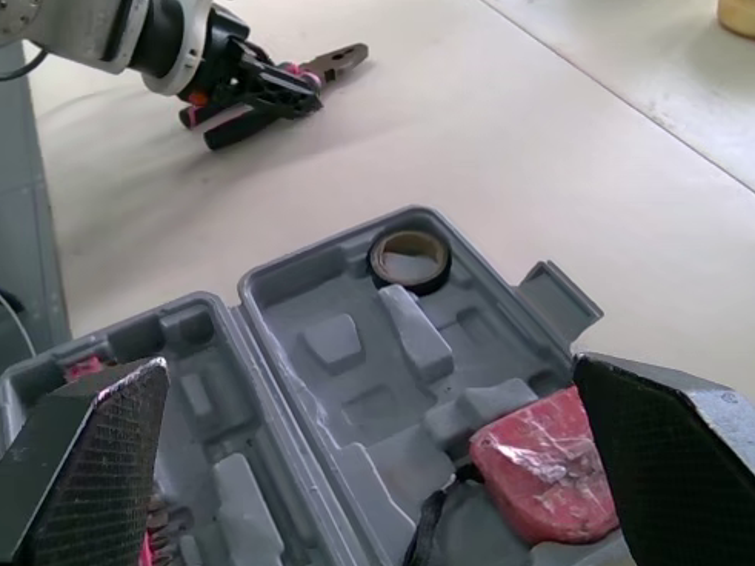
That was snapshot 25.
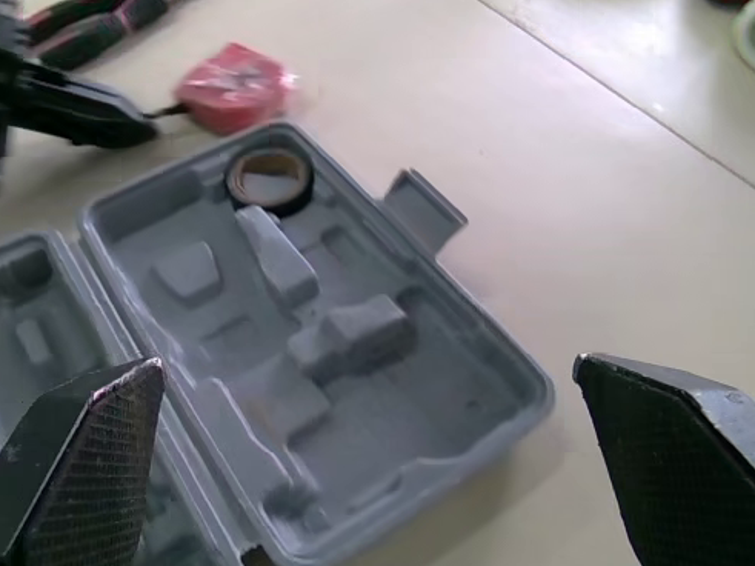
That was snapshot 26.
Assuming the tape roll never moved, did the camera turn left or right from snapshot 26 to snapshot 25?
left
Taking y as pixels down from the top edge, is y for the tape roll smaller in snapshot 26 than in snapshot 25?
yes
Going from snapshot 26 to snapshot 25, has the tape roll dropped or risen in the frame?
dropped
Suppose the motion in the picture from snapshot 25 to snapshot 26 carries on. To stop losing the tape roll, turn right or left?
left
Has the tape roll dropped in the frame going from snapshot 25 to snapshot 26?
no
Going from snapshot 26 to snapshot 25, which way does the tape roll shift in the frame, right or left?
right
